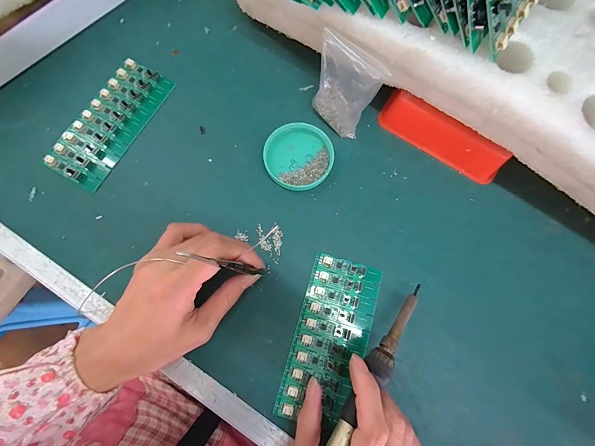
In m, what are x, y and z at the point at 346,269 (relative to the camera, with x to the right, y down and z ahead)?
(0.046, 0.043, 0.280)

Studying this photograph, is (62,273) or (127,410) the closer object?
(62,273)

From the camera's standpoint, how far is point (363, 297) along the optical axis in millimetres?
275

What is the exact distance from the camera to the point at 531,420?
258 millimetres

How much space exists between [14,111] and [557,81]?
47.6 centimetres

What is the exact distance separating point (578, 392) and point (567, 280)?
95mm

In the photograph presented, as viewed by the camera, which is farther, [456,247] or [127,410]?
[127,410]

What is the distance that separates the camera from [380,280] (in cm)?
28.0

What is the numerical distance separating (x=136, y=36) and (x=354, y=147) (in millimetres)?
266

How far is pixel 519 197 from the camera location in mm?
304

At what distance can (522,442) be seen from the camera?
255 millimetres

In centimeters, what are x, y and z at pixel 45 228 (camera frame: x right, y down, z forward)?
(-23.4, 0.5, 28.3)

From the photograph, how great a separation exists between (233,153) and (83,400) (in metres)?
0.23

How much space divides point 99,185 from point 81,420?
0.642 ft

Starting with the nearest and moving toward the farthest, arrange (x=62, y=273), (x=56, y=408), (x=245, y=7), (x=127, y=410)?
(x=56, y=408) < (x=62, y=273) < (x=245, y=7) < (x=127, y=410)

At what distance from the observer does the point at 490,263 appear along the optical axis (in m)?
0.29

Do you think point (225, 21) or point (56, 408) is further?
point (225, 21)

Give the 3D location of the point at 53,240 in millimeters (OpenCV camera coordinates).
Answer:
(-224, 16, 280)

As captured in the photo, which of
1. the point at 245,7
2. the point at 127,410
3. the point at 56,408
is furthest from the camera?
the point at 127,410

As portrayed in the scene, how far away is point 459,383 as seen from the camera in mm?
264

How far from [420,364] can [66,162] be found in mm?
377

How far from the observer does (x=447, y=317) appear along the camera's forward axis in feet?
0.92

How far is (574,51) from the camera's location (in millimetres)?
215
